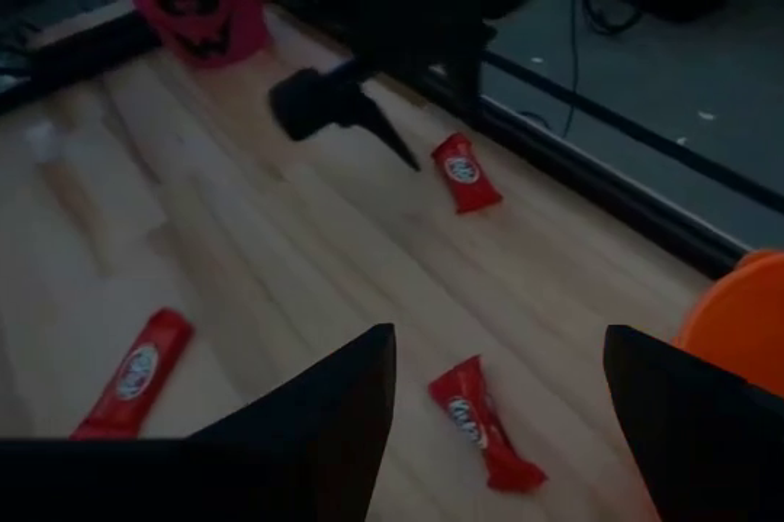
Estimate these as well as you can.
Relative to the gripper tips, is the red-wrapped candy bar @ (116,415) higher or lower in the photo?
lower
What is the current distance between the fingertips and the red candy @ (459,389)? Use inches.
approx. 6.4 inches
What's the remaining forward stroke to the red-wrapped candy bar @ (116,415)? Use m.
approx. 0.136 meters
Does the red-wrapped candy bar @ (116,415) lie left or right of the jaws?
left
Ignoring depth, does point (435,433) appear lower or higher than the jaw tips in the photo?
lower
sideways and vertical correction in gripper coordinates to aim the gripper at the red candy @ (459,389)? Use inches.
left by 0.5 inches; down by 4.0 inches
